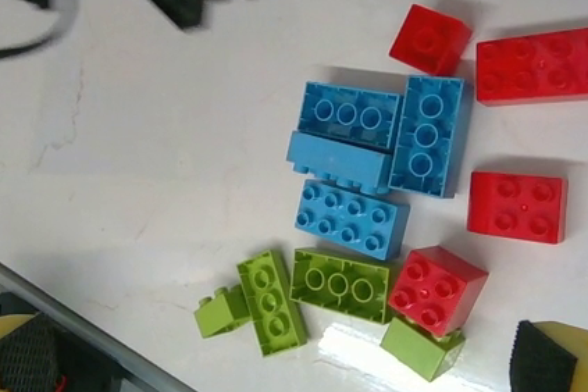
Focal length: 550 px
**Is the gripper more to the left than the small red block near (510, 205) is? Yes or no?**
yes

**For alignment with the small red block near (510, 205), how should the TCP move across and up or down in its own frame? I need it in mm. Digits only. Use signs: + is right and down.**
(113, 73)

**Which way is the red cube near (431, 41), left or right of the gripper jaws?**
right

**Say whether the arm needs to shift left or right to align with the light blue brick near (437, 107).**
right

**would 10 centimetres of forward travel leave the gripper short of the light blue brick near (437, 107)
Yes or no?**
yes

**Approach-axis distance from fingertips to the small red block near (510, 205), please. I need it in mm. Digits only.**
160

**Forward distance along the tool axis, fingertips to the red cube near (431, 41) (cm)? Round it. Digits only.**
22

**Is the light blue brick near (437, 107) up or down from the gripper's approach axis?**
down

